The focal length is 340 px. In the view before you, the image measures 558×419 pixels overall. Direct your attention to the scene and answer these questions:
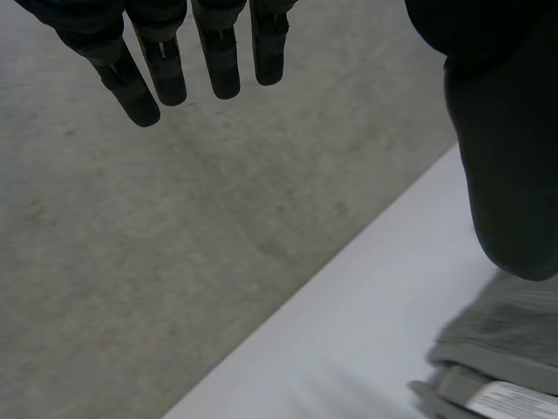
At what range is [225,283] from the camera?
65.0 centimetres

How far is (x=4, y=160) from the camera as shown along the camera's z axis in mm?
553

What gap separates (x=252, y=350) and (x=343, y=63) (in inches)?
25.66

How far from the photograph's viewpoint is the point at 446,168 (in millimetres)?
755

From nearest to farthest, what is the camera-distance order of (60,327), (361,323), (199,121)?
(361,323) < (60,327) < (199,121)

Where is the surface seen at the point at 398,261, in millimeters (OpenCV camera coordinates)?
(183, 75, 525)

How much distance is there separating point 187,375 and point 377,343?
0.39m

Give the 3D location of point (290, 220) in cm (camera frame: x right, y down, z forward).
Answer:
(2.3, 1.7, 70.9)

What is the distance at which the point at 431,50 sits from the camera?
895mm

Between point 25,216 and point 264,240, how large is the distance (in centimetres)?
41.0

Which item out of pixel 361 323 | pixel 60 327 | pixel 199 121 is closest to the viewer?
pixel 361 323

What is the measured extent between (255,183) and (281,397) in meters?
0.40

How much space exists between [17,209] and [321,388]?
0.54 m

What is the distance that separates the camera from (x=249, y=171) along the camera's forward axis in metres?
0.69

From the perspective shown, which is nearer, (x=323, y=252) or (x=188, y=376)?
(x=188, y=376)

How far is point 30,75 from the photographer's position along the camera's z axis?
1.898 feet

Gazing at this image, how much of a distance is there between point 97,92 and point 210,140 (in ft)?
0.71

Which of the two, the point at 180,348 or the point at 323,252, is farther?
the point at 323,252

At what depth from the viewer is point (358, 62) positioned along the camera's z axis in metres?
0.81

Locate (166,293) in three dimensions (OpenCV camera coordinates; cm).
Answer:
(-20.4, 14.6, 61.3)

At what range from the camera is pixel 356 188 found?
0.77 metres

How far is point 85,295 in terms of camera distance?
0.57 m

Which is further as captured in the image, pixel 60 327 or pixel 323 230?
pixel 323 230
